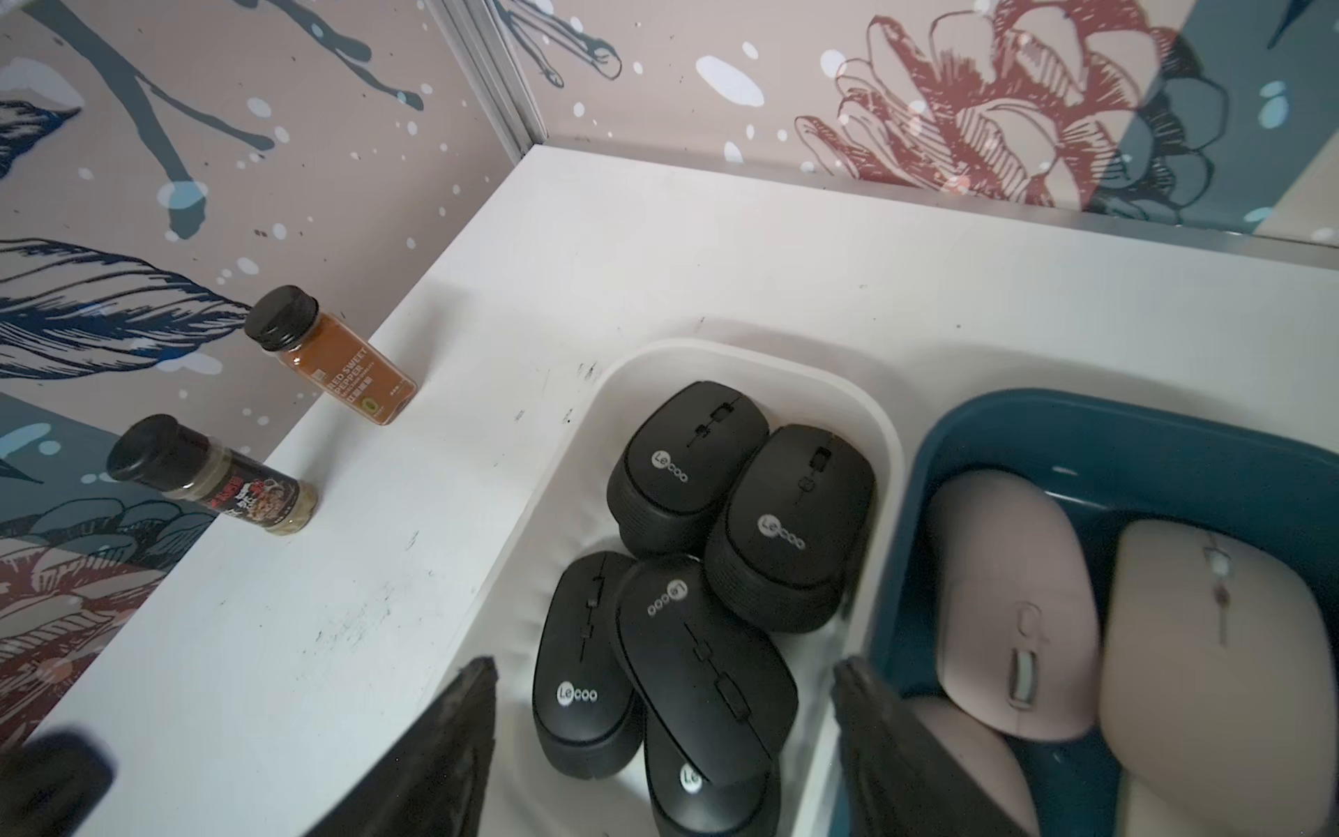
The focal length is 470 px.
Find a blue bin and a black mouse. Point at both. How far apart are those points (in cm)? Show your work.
Blue bin: at (1127, 463), depth ≈ 20.5 cm
Black mouse: at (788, 536), depth ≈ 19.9 cm
Gap across the image ≈ 15.3 cm
Depth gap = 20.5 - 19.9 = 0.6 cm
Distance = sqrt(gap across the image^2 + depth gap^2) = sqrt(15.3^2 + 0.6^2) = 15.3 cm
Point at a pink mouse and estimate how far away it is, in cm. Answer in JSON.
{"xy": [1020, 640], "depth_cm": 18.9}
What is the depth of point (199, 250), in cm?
37.5
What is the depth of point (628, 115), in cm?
48.8
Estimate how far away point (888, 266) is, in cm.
33.4
